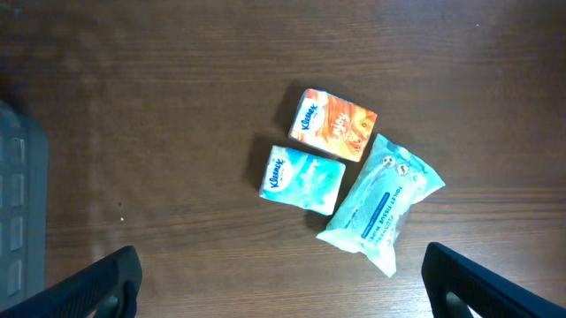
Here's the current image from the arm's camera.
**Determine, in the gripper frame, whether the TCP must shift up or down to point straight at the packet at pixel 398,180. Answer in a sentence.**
In the end effector's frame, the vertical direction toward the packet at pixel 398,180 is down.

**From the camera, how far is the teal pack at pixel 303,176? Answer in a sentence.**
From the lens, the teal pack at pixel 303,176 is about 10.8 inches away.

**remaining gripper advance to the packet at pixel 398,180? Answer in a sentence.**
Along the gripper's pointing direction, the packet at pixel 398,180 lies ahead of the fingertips by 6.5 inches.

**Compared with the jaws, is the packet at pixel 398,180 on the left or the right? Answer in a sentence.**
In this image, the packet at pixel 398,180 sits on the gripper's right.

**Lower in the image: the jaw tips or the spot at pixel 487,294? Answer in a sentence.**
The spot at pixel 487,294 is lower in the image.

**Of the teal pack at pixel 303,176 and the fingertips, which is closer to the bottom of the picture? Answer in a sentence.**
The fingertips are closer to the bottom edge than the teal pack at pixel 303,176.

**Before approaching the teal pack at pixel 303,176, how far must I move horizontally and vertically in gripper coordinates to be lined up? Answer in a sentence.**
Aligning the claw with the teal pack at pixel 303,176 in the tool frame takes 0.8 inches to the right and 2.4 inches down.

